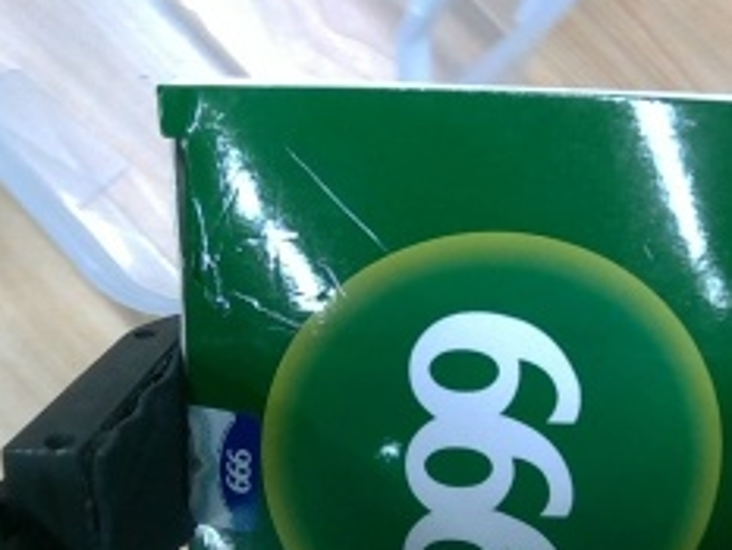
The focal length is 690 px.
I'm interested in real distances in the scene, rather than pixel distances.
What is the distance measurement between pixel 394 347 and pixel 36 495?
39 mm

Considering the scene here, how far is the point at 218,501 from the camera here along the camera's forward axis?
0.084m

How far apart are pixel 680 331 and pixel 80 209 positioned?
273 mm

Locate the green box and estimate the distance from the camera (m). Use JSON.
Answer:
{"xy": [485, 400], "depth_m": 0.078}

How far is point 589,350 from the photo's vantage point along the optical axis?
7.7 centimetres

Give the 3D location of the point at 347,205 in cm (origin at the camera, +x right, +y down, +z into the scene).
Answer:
(-0.2, -0.8, 7.9)

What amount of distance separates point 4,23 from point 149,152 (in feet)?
0.286

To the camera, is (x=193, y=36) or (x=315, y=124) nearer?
(x=315, y=124)

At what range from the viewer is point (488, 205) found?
3.03 inches

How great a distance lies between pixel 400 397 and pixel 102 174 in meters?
0.255

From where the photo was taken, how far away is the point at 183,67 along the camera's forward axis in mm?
306

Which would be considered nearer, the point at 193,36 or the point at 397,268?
the point at 397,268

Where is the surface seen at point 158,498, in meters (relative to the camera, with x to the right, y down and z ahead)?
(-0.023, 0.025, 0.077)

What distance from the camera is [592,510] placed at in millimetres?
78

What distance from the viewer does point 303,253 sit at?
0.262 ft

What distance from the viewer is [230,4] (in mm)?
310

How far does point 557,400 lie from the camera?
78 millimetres
